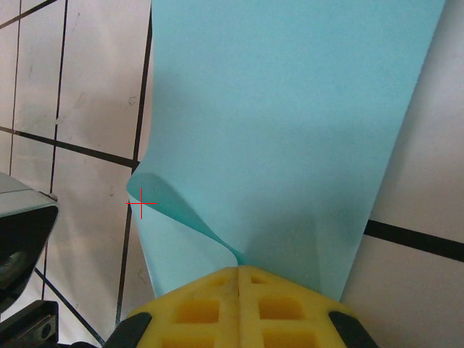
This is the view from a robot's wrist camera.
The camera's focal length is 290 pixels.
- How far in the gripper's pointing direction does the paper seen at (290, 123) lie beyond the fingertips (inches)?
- 0.7 in
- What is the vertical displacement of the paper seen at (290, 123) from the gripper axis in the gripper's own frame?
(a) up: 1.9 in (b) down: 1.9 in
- (a) up: 1.9 in
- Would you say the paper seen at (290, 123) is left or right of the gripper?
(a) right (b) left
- (a) right
